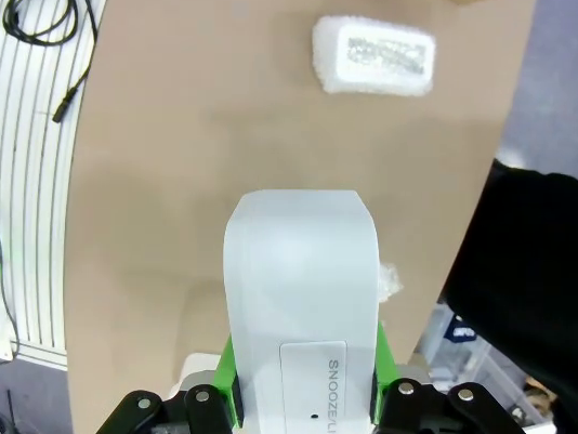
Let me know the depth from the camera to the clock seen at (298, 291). 12.1 centimetres
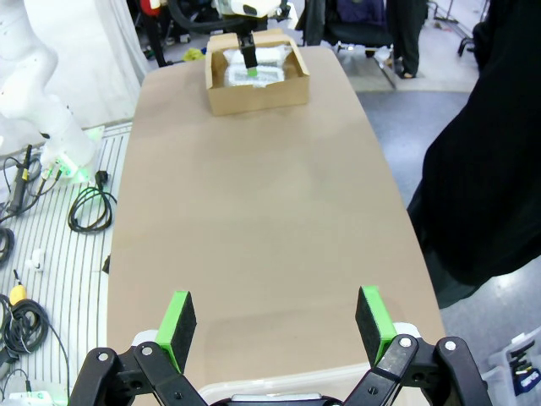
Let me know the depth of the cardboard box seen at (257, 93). 69.4 centimetres
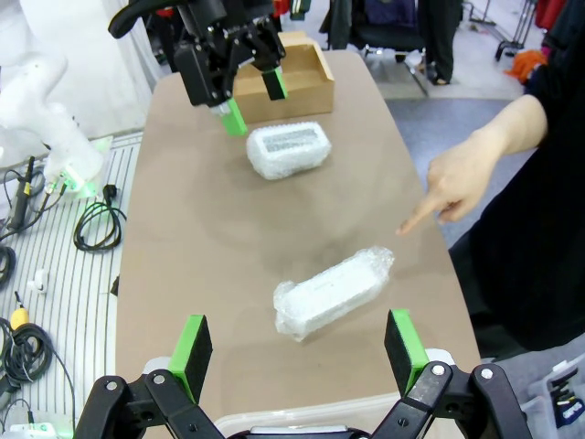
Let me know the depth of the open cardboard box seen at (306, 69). 82.8 centimetres
